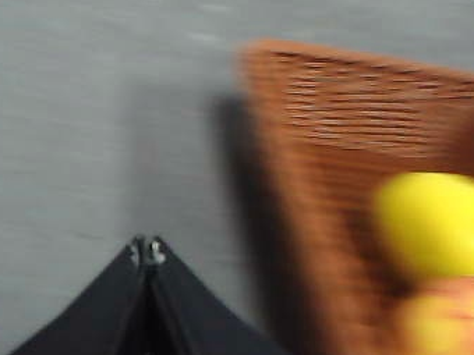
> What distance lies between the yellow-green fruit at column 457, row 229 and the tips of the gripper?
Something like 20.2 cm.
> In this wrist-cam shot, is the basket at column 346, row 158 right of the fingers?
Yes.
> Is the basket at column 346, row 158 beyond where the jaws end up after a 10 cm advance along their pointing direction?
Yes.
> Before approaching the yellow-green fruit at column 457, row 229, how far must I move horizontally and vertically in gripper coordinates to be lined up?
The gripper should go 13.3 cm right and 6.5 cm down.
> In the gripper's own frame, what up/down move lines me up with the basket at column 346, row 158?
In the gripper's own frame, the vertical correction needed to align with the basket at column 346, row 158 is 8.5 cm down.
